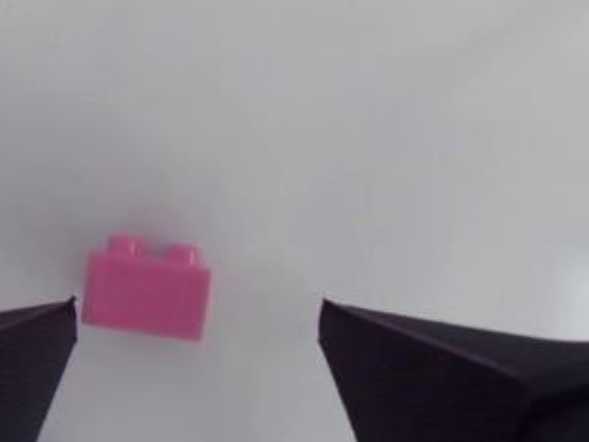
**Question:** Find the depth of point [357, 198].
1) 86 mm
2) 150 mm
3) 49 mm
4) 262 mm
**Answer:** 2

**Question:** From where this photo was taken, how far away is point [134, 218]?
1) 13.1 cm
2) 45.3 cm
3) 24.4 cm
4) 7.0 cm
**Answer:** 1

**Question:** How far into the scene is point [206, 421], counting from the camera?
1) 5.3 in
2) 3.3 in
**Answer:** 1

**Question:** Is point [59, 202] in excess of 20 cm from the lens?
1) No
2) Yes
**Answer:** 1

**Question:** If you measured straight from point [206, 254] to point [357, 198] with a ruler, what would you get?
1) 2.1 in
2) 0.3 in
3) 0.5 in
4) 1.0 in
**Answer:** 1

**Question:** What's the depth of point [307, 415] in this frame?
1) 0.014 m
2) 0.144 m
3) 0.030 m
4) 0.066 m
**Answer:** 2

